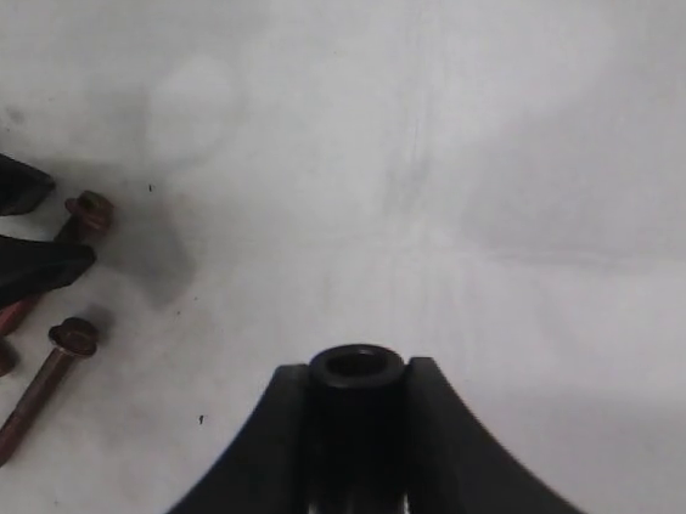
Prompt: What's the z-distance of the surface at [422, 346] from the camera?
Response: Approximately 0.242 m

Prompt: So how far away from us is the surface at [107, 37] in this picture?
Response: Approximately 0.255 m

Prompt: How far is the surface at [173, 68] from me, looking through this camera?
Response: Approximately 0.253 m

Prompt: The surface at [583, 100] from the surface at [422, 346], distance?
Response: Approximately 0.118 m

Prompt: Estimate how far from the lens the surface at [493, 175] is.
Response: Approximately 0.240 m

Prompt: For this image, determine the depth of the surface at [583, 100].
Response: Approximately 0.236 m

